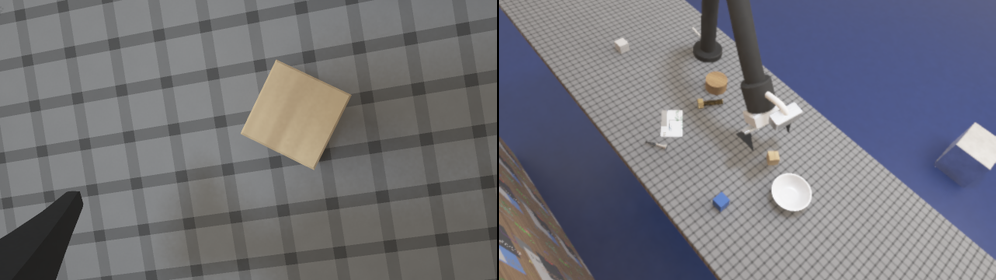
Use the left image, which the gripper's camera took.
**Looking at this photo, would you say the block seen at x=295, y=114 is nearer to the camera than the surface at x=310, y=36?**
Yes.

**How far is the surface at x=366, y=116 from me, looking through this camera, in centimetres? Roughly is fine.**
About 16 centimetres.

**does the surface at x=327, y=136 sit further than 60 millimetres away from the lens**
Yes.

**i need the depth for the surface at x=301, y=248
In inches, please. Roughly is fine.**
About 6 inches.

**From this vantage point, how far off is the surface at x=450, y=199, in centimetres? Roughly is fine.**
About 16 centimetres.

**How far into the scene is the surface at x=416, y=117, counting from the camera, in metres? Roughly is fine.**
About 0.16 metres.

